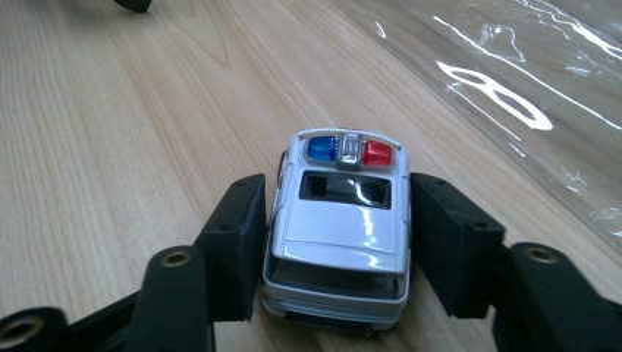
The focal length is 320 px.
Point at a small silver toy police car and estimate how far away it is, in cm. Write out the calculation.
Location: (338, 226)
Edges: (330, 326), (350, 131)
Apparent span = sqrt((350 - 330)**2 + (326 - 131)**2) = 196 px
Physical span ~ 5.0 cm
Distance from the camera = focal length * physical span / apparent span = 320 * 5.0 / 196 = 8.2 cm
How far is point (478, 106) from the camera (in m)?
0.141
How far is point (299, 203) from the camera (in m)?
0.078
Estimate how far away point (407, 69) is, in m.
0.154
